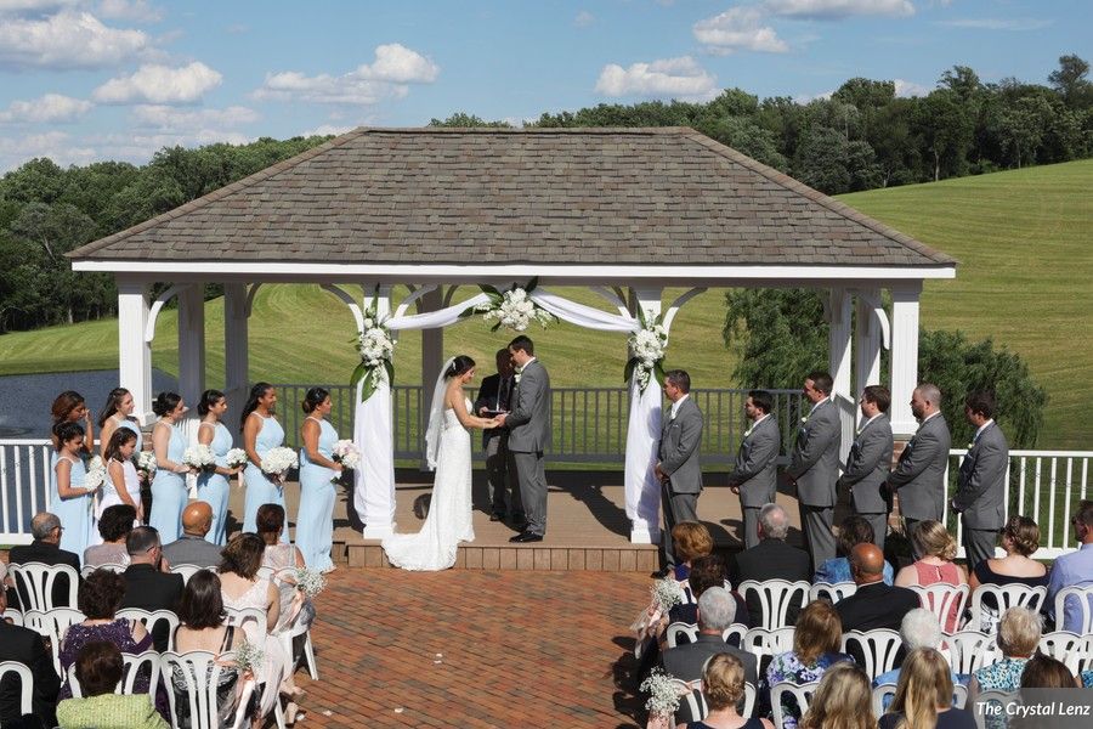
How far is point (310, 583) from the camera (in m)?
7.570
